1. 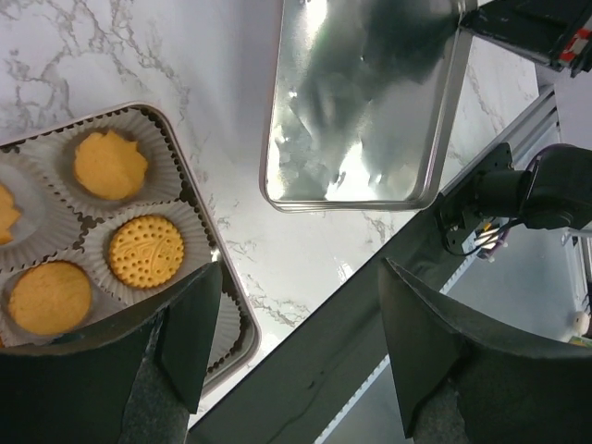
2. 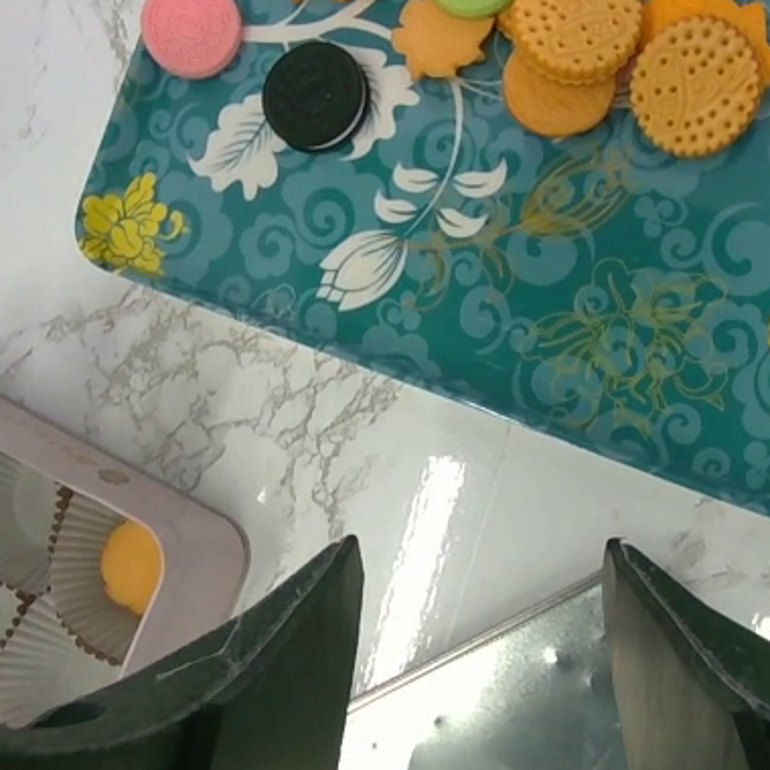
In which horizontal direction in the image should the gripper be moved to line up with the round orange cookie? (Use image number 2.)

right

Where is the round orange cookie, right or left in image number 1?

left

